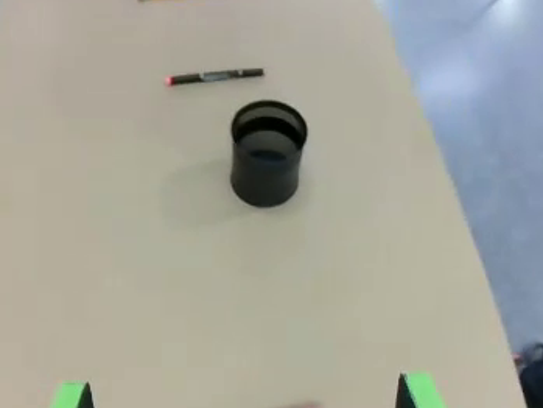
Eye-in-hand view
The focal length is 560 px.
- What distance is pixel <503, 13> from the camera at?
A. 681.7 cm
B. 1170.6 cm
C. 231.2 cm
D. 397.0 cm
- C.
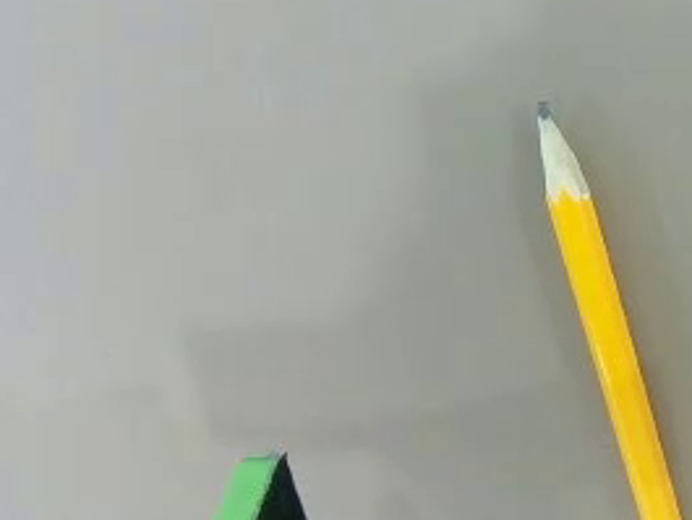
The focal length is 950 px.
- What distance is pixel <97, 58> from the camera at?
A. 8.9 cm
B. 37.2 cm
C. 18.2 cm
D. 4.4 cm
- C.
